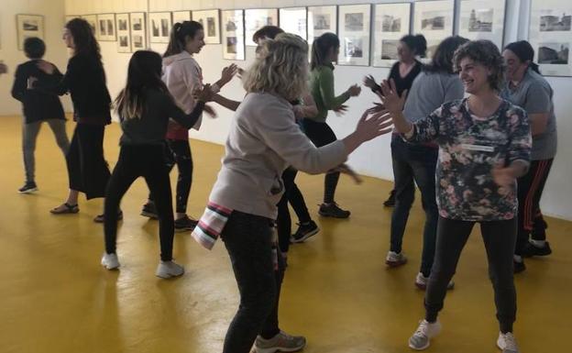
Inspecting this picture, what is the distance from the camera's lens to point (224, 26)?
8.47 m

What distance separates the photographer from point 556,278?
3643 mm

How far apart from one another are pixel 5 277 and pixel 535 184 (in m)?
3.42

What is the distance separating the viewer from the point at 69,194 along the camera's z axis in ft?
17.3

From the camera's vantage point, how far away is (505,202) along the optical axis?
245 cm

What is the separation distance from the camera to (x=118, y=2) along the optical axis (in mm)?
10531

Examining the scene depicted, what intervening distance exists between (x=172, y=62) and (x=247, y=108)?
2.38 meters

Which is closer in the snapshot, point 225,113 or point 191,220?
point 191,220

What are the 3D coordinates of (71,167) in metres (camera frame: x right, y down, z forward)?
(-1.85, -0.08, 4.96)

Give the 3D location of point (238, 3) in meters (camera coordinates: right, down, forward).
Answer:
(-0.67, -2.47, 8.16)

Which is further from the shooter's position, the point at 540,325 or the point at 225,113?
the point at 225,113

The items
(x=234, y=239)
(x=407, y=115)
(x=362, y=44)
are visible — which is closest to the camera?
(x=234, y=239)

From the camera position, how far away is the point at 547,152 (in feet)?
11.9

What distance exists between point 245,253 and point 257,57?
0.74 m

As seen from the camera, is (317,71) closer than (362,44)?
Yes

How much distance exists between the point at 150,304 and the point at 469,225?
1.80 metres

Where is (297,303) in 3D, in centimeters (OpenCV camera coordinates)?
(7, 72, 325)

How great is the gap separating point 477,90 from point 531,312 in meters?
1.43

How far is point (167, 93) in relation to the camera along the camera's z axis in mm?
3449

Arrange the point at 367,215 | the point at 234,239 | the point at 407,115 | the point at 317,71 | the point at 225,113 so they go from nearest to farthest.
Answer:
the point at 234,239
the point at 407,115
the point at 317,71
the point at 367,215
the point at 225,113

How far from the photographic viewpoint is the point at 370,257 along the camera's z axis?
13.2 feet

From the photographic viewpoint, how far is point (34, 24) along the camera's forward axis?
11891 mm

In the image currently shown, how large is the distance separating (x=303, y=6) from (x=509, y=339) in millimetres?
5340
